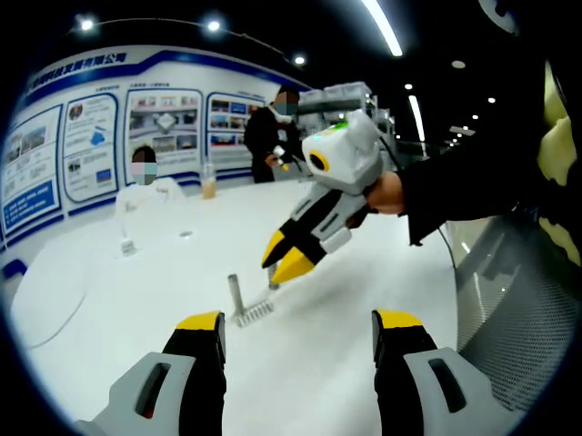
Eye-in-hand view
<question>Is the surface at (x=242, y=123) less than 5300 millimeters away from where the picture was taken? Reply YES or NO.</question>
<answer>YES</answer>
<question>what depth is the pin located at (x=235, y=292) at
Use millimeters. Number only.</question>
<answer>207</answer>
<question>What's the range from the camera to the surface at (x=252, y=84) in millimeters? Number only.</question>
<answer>2211</answer>
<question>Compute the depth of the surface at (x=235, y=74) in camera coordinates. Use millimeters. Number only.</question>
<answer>1952</answer>
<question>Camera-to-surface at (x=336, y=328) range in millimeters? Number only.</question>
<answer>200</answer>
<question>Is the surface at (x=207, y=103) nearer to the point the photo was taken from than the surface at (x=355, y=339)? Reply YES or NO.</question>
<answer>NO</answer>
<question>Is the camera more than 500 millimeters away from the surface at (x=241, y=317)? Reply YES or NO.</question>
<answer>NO</answer>
